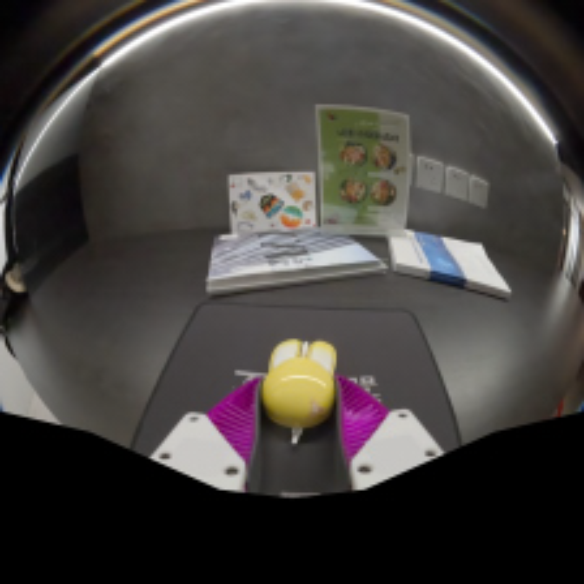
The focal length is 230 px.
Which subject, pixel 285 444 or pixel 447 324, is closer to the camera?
pixel 285 444

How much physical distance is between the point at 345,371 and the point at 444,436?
12.7 cm

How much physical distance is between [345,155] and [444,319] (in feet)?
1.240

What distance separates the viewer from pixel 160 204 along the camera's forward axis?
0.561 m

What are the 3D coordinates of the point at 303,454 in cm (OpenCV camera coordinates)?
(0.9, 12.8, 14.4)

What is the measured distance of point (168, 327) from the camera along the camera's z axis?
0.869 ft

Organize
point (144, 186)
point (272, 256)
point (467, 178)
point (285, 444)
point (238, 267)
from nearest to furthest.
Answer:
point (285, 444)
point (238, 267)
point (272, 256)
point (467, 178)
point (144, 186)

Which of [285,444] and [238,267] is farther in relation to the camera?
[238,267]

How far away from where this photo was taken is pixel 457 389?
0.599ft

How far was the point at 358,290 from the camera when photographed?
0.341m

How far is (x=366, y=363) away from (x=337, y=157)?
416mm

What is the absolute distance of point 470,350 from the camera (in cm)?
22.6

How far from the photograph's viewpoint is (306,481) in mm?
124

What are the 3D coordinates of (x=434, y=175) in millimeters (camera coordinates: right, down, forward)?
(385, -313, 469)

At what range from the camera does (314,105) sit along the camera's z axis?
41.0 cm

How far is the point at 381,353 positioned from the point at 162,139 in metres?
0.715

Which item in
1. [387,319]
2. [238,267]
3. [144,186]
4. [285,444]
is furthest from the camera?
[144,186]

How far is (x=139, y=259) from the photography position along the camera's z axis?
0.439 metres

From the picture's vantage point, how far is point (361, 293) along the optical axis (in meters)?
0.335

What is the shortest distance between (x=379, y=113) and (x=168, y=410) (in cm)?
60.8

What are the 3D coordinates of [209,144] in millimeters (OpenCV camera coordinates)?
(-214, -380, 472)

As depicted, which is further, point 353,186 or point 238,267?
point 353,186

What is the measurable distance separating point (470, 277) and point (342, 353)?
330mm
